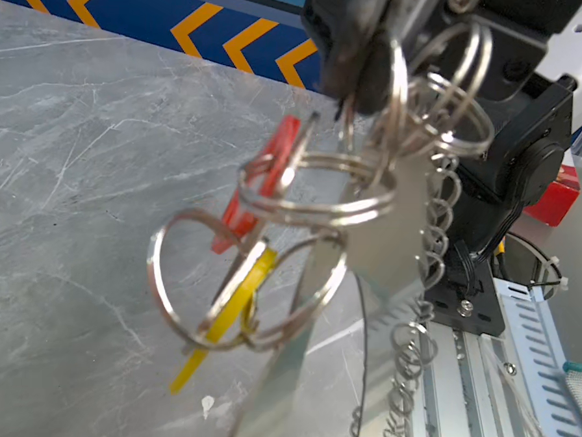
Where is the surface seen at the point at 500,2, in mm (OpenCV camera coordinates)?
(61, -58, 138)

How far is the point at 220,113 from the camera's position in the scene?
0.511 metres

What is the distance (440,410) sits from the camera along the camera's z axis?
0.954 feet

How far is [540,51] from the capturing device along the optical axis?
136mm

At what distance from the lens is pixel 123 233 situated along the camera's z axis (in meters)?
0.333

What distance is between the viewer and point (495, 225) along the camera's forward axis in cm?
37.3

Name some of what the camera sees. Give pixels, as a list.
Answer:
- red key [275,153]
- yellow key [236,307]

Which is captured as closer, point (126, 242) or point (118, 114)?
point (126, 242)

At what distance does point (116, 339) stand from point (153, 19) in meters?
0.540

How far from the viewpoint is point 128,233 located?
334 mm

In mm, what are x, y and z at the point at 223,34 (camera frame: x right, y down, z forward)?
(-104, -253, 663)

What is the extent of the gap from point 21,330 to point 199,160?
228 millimetres

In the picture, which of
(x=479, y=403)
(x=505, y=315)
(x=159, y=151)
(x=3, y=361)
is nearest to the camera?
(x=3, y=361)

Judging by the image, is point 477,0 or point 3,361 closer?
point 477,0

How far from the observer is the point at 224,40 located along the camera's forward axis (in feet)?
2.191

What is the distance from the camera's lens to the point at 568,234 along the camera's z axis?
0.495m

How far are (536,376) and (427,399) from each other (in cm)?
9.7

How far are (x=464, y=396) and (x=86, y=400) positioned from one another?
248 millimetres
